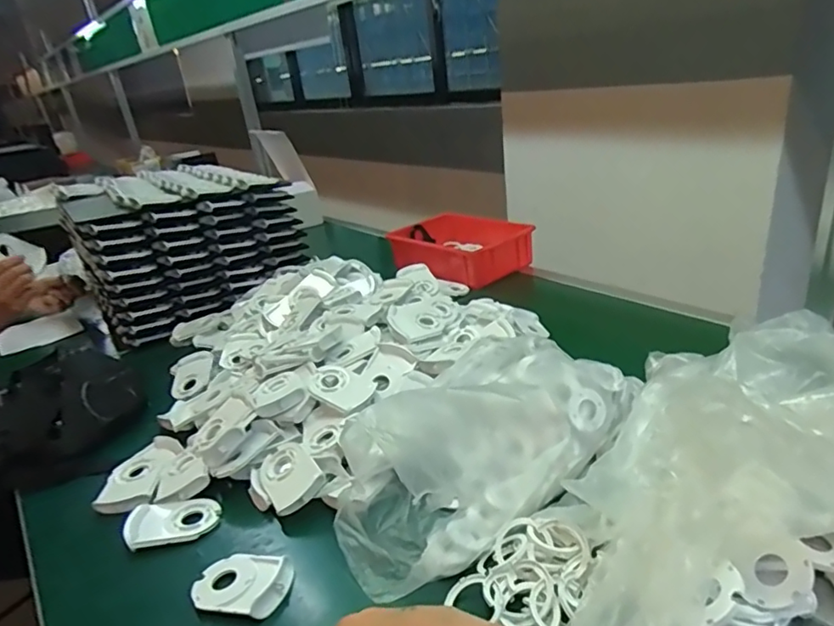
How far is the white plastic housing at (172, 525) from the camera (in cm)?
55.9
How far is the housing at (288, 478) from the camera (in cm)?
58.7
